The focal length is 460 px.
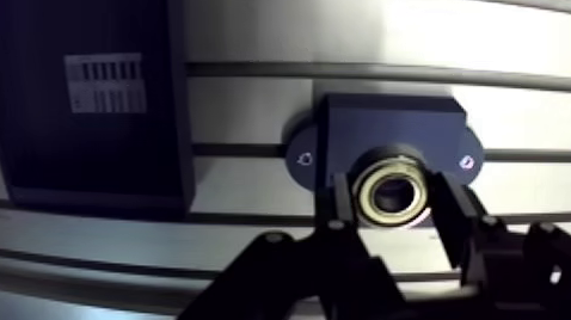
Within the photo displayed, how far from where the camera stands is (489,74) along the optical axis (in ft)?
0.81

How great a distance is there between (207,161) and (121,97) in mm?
66

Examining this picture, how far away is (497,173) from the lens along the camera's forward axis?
0.896 feet

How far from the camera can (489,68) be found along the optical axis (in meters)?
0.24

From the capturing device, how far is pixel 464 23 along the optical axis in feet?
0.76

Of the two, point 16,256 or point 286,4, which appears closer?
point 286,4

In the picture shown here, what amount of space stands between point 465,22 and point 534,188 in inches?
5.02

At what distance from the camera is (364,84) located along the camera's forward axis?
0.824 feet

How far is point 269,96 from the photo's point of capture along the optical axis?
257 mm

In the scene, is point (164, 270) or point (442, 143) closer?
point (442, 143)

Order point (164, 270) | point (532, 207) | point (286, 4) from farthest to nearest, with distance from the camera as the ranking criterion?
point (164, 270)
point (532, 207)
point (286, 4)

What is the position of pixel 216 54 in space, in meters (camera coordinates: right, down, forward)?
(-0.038, -0.058, 0.247)

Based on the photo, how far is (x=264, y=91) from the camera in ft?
0.84

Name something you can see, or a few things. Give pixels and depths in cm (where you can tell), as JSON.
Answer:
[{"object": "small metal ring bearing", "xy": [392, 192]}, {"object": "dark blue housing", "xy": [388, 129], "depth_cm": 23.7}]

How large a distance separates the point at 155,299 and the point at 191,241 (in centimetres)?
6.5

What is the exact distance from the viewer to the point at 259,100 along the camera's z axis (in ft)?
0.85

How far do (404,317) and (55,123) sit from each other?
0.25 meters

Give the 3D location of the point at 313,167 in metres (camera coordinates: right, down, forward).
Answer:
(0.016, 0.004, 0.265)
